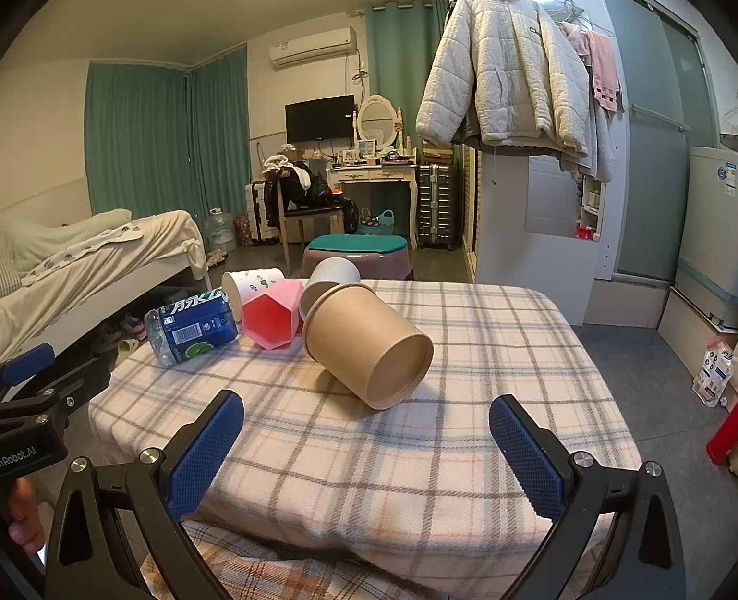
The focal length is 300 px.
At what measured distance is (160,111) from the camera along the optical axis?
7.412 feet

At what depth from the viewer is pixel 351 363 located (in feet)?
0.723

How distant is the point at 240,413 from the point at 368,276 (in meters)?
0.721

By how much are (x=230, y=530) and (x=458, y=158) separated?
8.340 feet

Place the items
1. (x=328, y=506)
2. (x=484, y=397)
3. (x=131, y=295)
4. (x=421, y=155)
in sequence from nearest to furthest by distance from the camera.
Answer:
(x=328, y=506) < (x=484, y=397) < (x=131, y=295) < (x=421, y=155)

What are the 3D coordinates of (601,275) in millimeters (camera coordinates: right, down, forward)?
(1141, -127, 1119)

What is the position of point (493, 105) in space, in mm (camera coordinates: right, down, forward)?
(412, -648, 767)

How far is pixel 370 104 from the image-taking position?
2292 millimetres

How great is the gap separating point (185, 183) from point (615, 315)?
4311 millimetres

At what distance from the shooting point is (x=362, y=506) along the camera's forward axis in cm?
15.7

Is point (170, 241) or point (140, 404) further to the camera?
point (170, 241)

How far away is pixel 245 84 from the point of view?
2.510 m

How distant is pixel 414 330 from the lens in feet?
0.729

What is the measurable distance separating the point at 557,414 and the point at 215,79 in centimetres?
418.8

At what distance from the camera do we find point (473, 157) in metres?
1.737

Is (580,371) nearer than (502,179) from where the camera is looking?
Yes

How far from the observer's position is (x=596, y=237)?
3.553ft

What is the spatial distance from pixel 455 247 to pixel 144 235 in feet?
7.420

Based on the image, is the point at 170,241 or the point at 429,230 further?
the point at 429,230

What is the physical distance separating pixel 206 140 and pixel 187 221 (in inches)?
89.48

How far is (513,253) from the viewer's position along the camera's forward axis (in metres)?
1.171

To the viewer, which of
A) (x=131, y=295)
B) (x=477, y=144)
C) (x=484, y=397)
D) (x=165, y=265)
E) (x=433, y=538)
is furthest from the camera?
(x=165, y=265)

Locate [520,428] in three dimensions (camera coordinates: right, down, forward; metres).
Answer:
(0.049, 0.041, 0.080)
